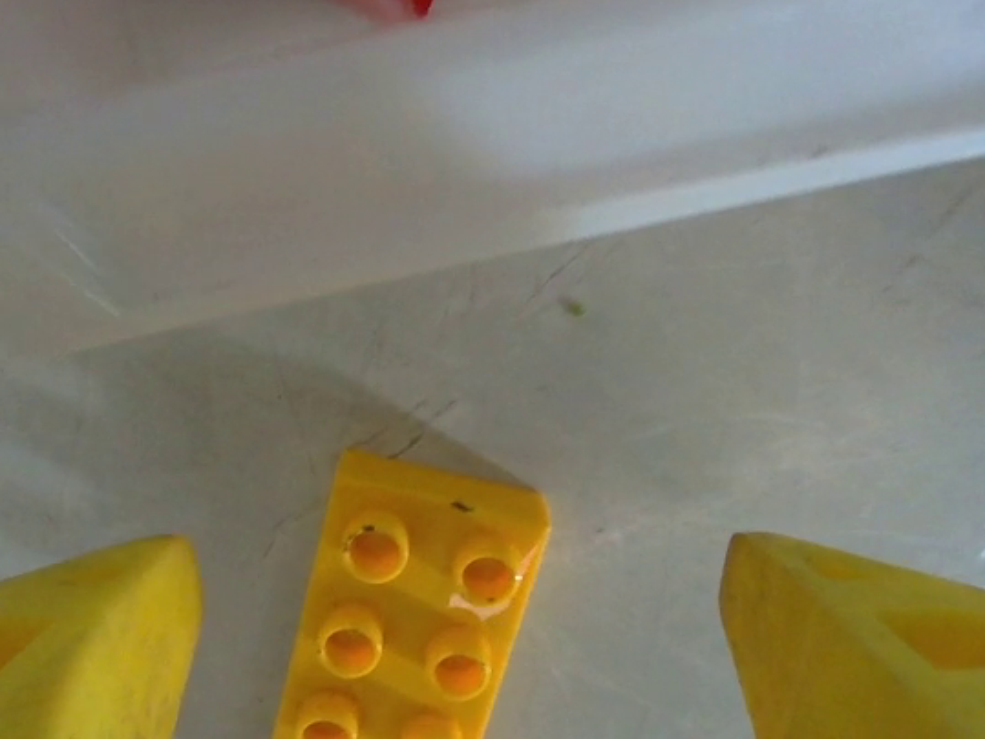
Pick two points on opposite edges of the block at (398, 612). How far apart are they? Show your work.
True size ≈ 3.1 cm
Edge pixels: (307, 591), (515, 641)
Size in pixels = sqrt((515 - 307)^2 + (641 - 591)^2) = 214 px
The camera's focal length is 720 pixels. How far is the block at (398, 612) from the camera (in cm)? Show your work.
Distance from the camera = focal length * true size / size in pixels = 720 * 3.1 / 214 = 10.4 cm
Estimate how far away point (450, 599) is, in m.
0.102
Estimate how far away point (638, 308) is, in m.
0.104
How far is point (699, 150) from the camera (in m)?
0.099
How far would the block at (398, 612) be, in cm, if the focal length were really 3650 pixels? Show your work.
Distance from the camera = focal length * true size / size in pixels = 3650 * 3.1 / 214 = 52.9 cm
